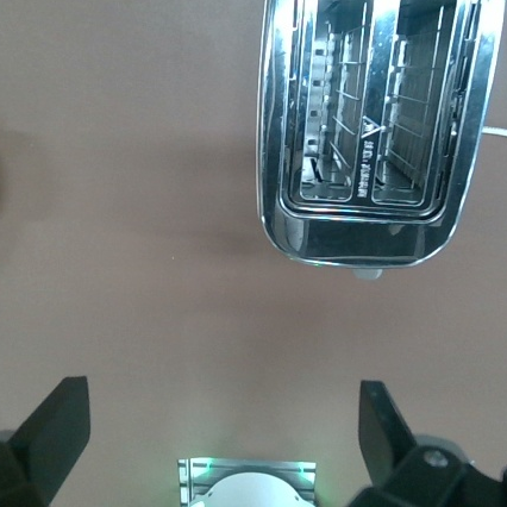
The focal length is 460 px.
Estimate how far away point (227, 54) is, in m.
0.474
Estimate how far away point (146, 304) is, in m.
0.572
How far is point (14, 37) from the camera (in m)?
0.476
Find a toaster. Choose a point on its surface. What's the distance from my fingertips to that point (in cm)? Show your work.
Where the fingertips would meet: pixel (228, 390), depth ≈ 16.4 cm
Toaster: pixel (383, 24), depth ≈ 29.5 cm
Forward = object depth - fingertip depth = 29.5 - 16.4 = 13.1 cm
Right of the fingertips ≈ 9.1 cm
Down from the fingertips ≈ -18.8 cm
Total distance = sqrt(forward^2 + right^2 + down^2) = sqrt(13.1^2 + 9.1^2 + (-18.8)^2) = 24.7 cm
